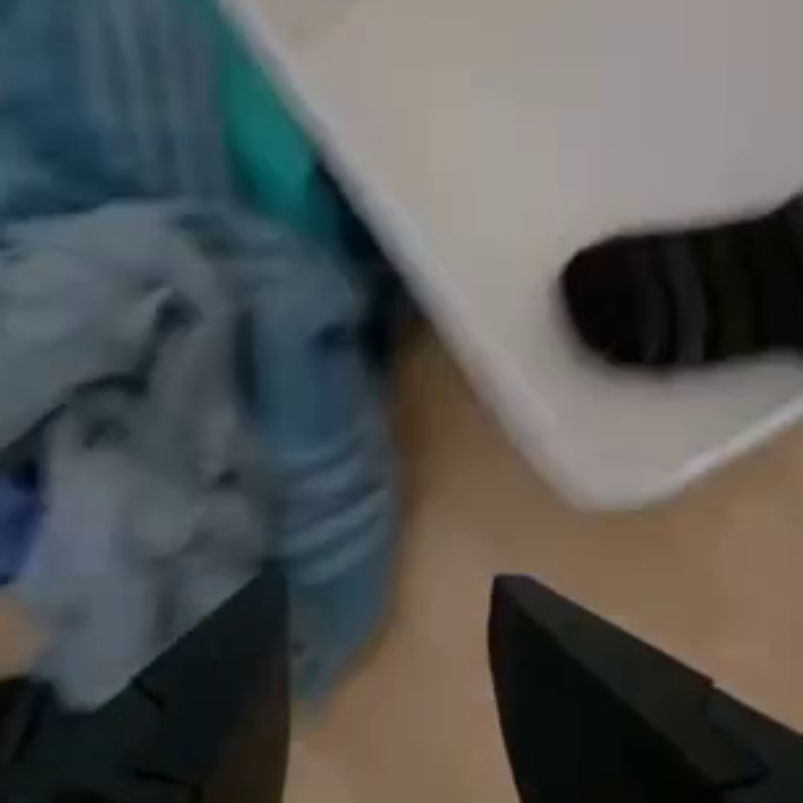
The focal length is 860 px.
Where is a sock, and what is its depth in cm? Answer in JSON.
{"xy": [701, 283], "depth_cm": 40.8}
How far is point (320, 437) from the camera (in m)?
0.362
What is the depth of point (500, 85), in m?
0.478
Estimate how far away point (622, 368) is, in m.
0.436
